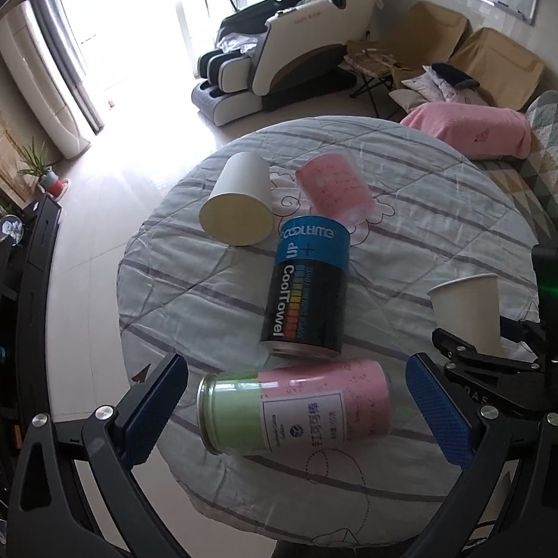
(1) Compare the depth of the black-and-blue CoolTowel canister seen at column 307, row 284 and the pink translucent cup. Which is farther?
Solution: the pink translucent cup
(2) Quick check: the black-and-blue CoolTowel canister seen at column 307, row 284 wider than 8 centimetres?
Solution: no
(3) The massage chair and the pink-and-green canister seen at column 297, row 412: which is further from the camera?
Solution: the massage chair
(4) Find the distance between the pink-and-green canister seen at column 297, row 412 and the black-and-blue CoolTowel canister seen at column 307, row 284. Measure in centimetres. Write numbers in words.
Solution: nine centimetres
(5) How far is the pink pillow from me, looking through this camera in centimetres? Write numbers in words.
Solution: sixty-six centimetres
